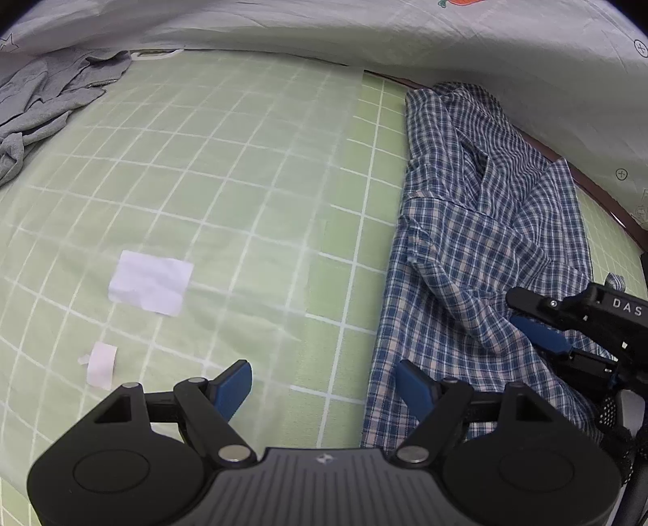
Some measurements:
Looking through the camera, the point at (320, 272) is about 0.21 metres away.
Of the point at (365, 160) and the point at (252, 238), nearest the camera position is the point at (252, 238).
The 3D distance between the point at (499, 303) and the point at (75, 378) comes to 0.30 metres.
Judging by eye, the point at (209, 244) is 0.20 metres from the camera.
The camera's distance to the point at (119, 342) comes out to 0.16 metres.
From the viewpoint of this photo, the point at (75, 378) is 0.14 metres away.
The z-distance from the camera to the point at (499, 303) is 0.20 metres.
